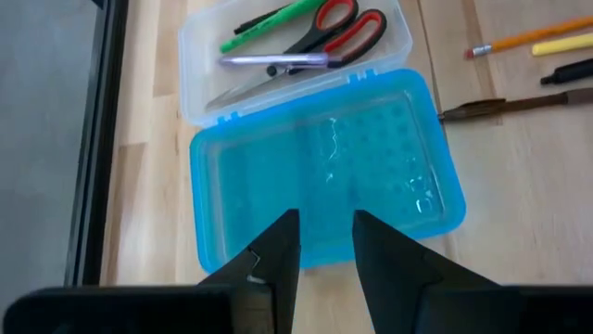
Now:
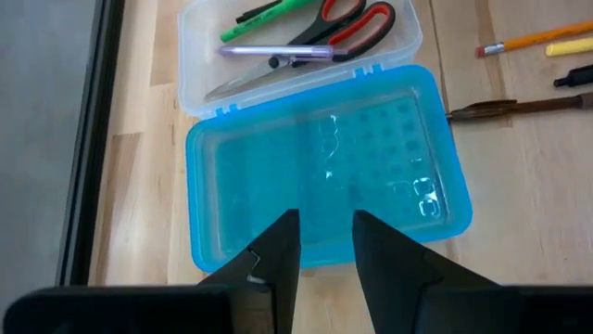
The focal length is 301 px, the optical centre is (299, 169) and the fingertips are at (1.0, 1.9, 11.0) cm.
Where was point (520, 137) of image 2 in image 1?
[510, 134]
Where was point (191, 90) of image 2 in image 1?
[192, 100]
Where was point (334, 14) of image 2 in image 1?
[327, 22]
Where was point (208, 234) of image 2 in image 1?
[214, 239]
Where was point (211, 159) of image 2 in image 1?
[214, 166]
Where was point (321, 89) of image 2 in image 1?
[317, 95]
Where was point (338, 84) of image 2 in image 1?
[334, 90]
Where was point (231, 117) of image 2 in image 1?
[232, 125]
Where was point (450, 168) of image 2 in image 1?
[444, 167]
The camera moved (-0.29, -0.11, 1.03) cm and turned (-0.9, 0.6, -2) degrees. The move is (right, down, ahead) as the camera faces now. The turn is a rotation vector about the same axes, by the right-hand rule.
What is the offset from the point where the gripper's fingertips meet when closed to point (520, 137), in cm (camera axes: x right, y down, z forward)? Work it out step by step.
Same point in image 1: (510, 134)
Lens distortion: small
Corrected for the turn = (510, 134) rotated by (0.9, -0.6, 2) degrees = (507, 137)
Disparity in x = 507 - 520 = -13 px
Pixels from centre = 507 - 299 = 208 px
Depth = (focal length × move right - pixels from centre × move ahead) / disparity = (301 × (-0.29) - 208 × 1.03) / (-13) = (-87.29 - 214.24) / (-13) = -301.53 / (-13) = 23.2 cm
Right of the camera ≈ 17.3 cm
Down from the camera ≈ -2.5 cm
From the fingertips = (right, down, depth) - fingertips = (17.3, -2.5, 23.2) - (1.0, 1.9, 11.0) = (16.3, -4.4, 12.2) cm
If I closed now, would that point be between the fingertips? no
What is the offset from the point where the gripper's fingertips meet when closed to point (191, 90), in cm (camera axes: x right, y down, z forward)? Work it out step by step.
Same point in image 1: (192, 100)
Lens distortion: small
Corrected for the turn = (192, 100) rotated by (0.9, -0.6, 2) degrees = (191, 91)
Disparity in y = 91 - 90 = 1 px, too small to triangulate
Depth ≈ 32.3 cm
Right of the camera = (x - centre x) × depth / focal length = (191 - 299) × 32.3 / 301 = -11.6 cm
Down from the camera = (y - centre y) × depth / focal length = (90 - 169) × 32.3 / 301 = -8.5 cm
From the fingertips = (right, down, depth) - fingertips = (-11.6, -8.5, 32.3) - (1.0, 1.9, 11.0) = (-12.6, -10.4, 21.3) cm
If I closed now, would that point be between the fingertips? no
